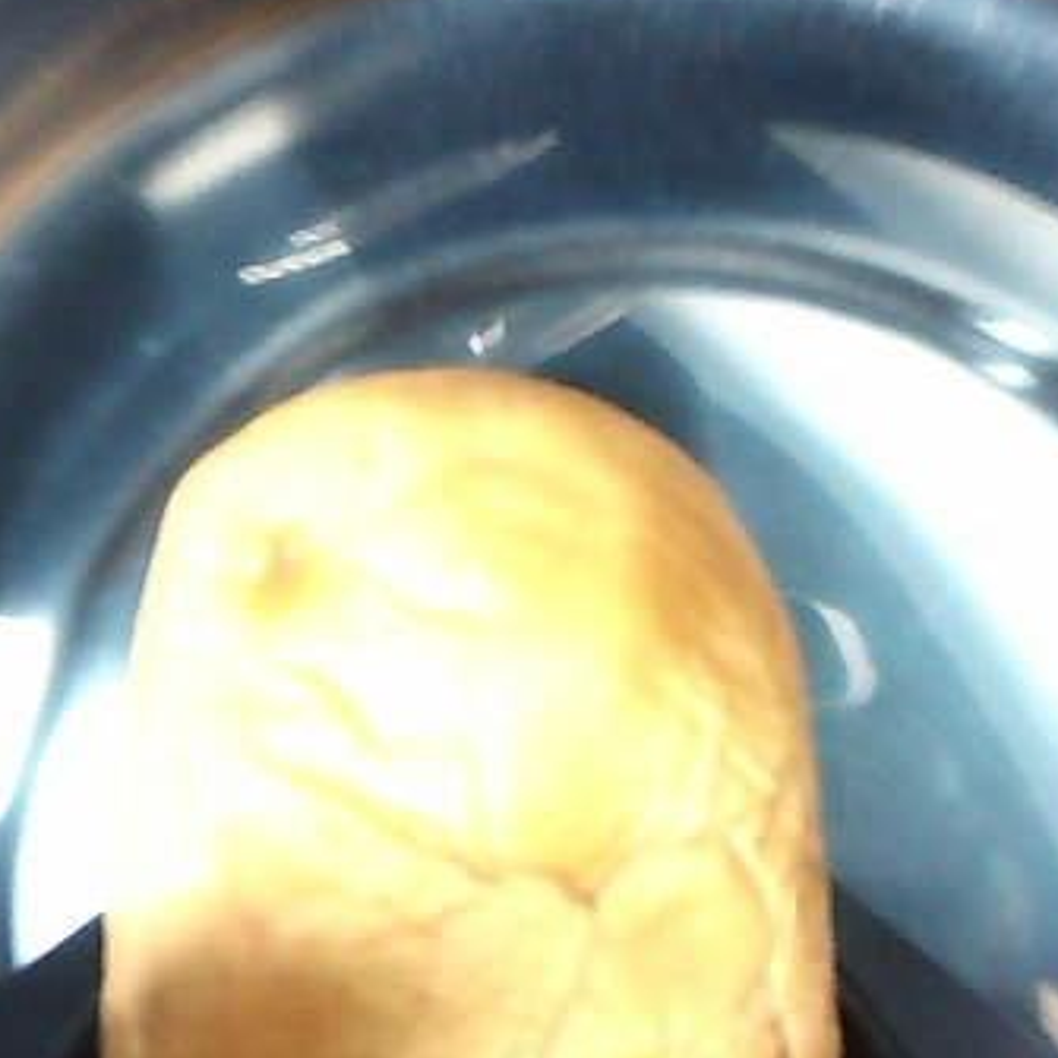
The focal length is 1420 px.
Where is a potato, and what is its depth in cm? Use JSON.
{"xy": [459, 879], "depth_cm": 8.9}
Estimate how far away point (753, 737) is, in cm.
10.0
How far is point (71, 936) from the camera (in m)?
0.108
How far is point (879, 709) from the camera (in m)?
0.142
